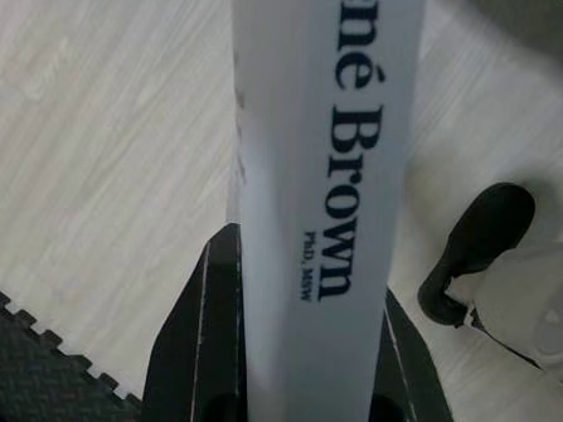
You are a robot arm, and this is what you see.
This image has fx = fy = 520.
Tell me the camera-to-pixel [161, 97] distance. Roughly 65.5 centimetres
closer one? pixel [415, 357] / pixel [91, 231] Pixel [415, 357]
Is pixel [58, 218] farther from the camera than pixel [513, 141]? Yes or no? Yes
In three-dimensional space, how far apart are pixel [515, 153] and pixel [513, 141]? Roughly 1.4 centimetres
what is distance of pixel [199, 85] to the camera Roughly 64.4 centimetres
